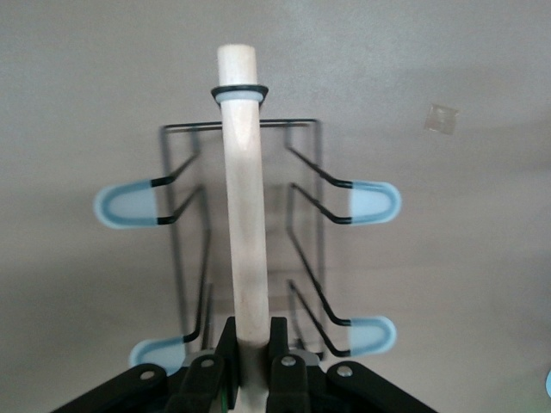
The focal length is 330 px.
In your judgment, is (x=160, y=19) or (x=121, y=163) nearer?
(x=160, y=19)

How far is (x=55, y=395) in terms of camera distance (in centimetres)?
35.3

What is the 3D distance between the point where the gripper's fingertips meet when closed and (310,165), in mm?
187

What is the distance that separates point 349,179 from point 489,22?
185mm

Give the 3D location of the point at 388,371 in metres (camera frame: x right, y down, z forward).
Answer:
(0.127, 0.185, 0.380)

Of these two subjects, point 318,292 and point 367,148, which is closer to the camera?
point 367,148

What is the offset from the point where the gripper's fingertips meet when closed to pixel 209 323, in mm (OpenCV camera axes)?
(-61, 56, 183)

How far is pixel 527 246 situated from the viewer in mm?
354

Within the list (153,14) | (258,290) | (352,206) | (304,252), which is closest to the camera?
(258,290)

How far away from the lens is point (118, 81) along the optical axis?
283 millimetres

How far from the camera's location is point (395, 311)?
0.361 m

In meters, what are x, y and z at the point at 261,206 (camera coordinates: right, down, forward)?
(-0.006, -0.001, 0.122)

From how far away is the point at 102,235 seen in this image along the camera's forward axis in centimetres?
31.5

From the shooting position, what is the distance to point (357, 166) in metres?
0.318

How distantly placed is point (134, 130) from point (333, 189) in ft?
0.621

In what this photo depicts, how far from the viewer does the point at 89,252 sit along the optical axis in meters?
0.318

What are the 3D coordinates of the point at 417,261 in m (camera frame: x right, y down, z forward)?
(0.146, 0.053, 0.348)

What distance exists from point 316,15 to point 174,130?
15.8cm

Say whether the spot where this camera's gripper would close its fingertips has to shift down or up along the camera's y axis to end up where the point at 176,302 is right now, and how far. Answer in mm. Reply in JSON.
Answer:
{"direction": "down", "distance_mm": 31}

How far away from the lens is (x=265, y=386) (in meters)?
0.134

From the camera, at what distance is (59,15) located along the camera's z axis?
26.8 centimetres

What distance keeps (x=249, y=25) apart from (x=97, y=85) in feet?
0.456

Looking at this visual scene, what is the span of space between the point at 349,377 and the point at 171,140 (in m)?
0.254

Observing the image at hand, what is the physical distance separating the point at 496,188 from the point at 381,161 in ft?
0.409

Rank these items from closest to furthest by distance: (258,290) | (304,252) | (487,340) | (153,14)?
(258,290), (153,14), (304,252), (487,340)

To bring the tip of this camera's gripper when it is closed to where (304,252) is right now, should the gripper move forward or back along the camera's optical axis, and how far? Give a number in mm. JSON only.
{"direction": "forward", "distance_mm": 172}

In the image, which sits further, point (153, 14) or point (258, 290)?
point (153, 14)
